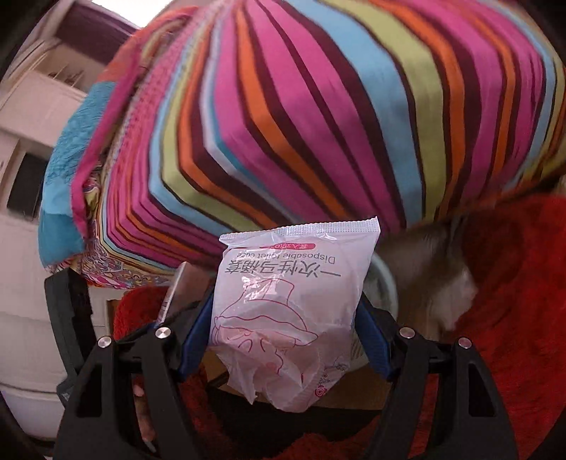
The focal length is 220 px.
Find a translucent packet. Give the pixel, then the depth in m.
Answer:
[290,311], 0.088 m

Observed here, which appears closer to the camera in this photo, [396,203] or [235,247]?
[235,247]

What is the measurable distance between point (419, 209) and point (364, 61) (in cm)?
24.4

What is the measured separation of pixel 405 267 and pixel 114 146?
0.933 m

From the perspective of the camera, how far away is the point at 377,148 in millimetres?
182

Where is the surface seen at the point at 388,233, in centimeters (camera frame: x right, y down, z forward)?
(19.9, 0.0, 38.8)

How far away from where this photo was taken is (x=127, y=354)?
0.059 metres

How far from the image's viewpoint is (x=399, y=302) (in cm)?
49.0

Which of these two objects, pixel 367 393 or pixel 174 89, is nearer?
pixel 174 89

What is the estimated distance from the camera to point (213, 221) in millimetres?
290

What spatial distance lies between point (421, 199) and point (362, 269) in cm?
23.0

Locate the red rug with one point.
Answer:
(513, 283)

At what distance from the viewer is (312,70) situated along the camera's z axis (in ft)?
0.464

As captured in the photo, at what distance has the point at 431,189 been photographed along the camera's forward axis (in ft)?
0.778

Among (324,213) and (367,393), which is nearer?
(324,213)

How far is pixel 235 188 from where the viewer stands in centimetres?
23.1

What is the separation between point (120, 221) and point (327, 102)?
37.2cm

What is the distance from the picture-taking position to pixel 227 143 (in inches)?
7.29

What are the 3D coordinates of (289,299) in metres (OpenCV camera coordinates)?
(0.002, 0.028, 0.091)
